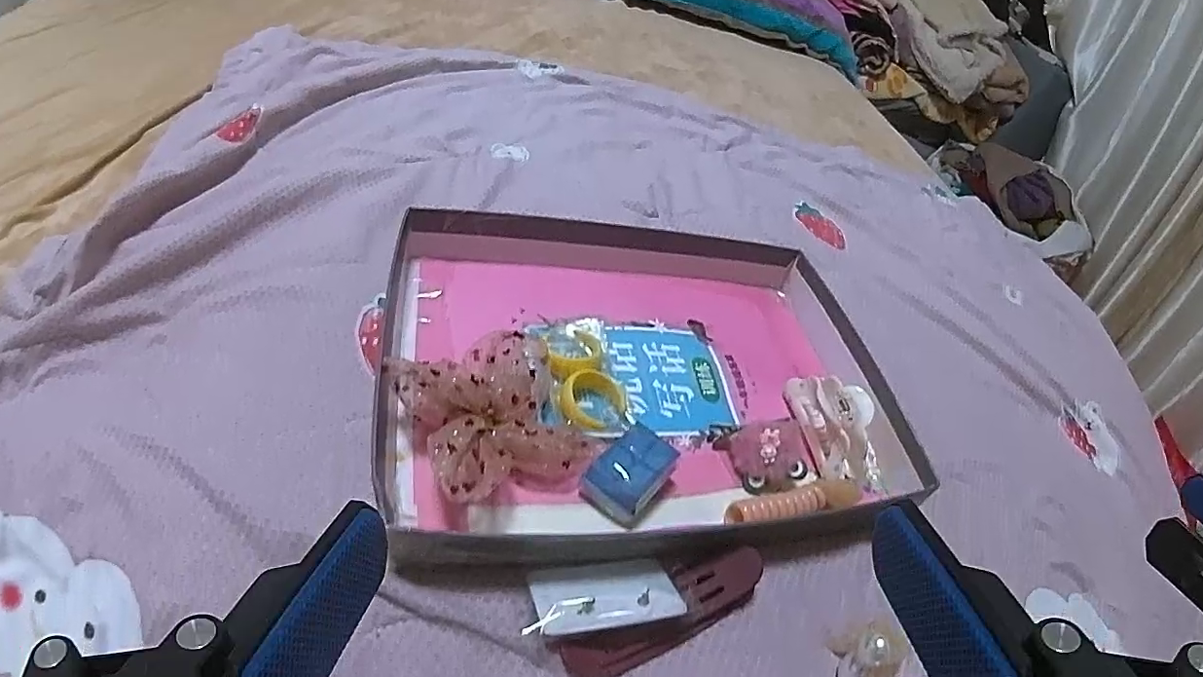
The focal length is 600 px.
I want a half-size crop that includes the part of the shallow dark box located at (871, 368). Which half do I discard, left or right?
Left

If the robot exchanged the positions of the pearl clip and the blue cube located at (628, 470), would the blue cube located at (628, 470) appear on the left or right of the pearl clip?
Right

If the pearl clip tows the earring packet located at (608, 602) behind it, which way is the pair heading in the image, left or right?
Right

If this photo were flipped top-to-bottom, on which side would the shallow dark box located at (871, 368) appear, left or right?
Right

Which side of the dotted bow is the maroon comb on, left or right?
Right

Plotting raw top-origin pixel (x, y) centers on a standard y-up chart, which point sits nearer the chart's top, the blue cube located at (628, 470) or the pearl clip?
The pearl clip

